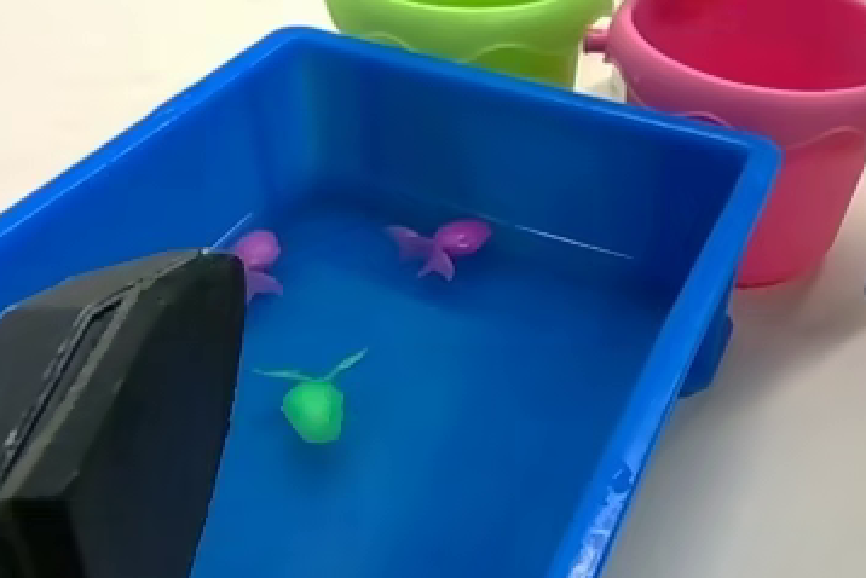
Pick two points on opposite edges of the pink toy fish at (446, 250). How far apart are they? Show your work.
Real span ≈ 3.1 cm
Edges: (399, 254), (479, 248)
Apparent span = √((479 - 399)² + (254 - 248)²) = 80 px
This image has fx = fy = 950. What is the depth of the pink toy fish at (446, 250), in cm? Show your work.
Depth = focal length × real span / apparent span = 950 × 3.1 / 80 = 36.8 cm
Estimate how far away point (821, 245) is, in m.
0.365
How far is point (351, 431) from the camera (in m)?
0.292
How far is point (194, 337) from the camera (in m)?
0.082
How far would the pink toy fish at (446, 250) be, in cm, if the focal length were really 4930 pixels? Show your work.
Depth = focal length × real span / apparent span = 4930 × 3.1 / 80 = 191.0 cm
